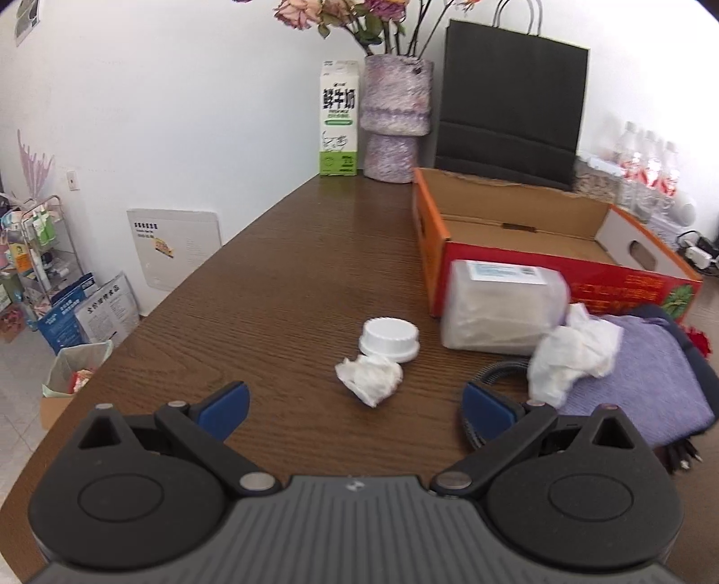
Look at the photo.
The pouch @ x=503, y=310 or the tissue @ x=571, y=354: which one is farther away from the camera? The pouch
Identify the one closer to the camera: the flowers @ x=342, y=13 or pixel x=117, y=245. The flowers @ x=342, y=13
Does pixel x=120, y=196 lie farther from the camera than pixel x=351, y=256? Yes
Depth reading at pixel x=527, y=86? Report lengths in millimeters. 428 millimeters
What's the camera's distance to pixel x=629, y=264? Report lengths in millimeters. 362 millimeters
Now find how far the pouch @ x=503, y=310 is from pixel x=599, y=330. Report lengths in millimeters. 69 millimeters
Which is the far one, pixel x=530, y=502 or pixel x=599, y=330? Pixel x=599, y=330
